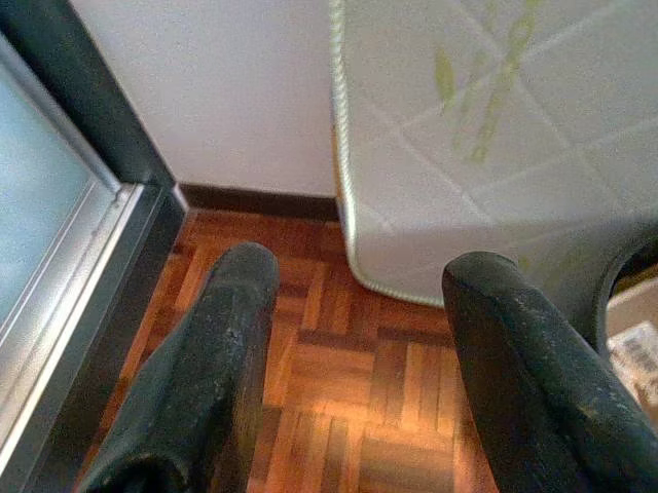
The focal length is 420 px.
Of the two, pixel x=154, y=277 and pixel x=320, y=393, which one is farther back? Pixel x=154, y=277.
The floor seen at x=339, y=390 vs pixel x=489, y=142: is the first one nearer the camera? No.
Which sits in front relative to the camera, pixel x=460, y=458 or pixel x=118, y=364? Pixel x=460, y=458.
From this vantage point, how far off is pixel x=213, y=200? 0.835 meters.
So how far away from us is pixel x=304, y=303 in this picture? 0.737 meters.
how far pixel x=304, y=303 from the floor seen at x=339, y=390 0.161 meters.
